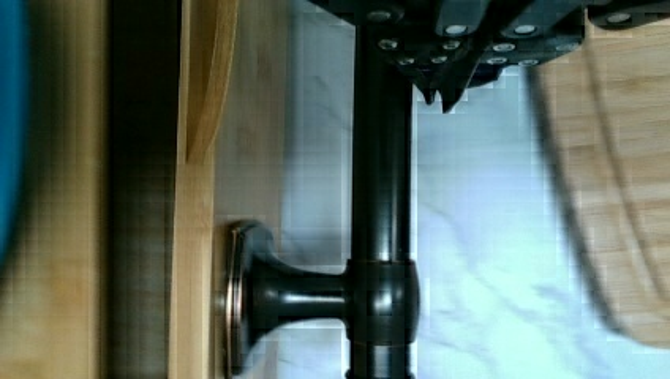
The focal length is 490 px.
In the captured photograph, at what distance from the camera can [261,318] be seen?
5.29 inches

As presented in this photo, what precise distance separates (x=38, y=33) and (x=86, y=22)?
0.49 inches

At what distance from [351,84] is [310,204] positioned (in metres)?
0.067

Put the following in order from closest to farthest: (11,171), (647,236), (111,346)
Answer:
(11,171)
(111,346)
(647,236)

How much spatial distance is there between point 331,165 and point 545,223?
4.43 inches

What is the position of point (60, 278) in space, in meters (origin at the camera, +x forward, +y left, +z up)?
(0.135, 0.078, -0.026)

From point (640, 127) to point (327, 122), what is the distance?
15.4 centimetres

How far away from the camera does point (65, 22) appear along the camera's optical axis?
0.443 feet

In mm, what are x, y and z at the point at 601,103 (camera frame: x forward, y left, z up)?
(241, -127, 40)

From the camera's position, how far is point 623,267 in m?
0.238

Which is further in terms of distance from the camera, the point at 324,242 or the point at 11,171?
the point at 324,242

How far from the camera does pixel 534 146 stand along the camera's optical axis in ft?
0.810

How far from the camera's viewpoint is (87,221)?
0.136m

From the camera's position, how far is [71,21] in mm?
135

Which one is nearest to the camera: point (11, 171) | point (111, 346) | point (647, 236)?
point (11, 171)

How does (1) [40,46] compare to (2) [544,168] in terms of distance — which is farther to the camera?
(2) [544,168]

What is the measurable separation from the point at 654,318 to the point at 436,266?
10.6 cm

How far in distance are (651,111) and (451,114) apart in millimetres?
95

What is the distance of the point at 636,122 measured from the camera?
0.238 m

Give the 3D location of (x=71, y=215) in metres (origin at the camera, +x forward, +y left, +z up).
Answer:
(0.135, 0.075, -0.009)

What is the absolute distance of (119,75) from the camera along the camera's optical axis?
0.486ft

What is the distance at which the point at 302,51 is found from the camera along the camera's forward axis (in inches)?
10.28
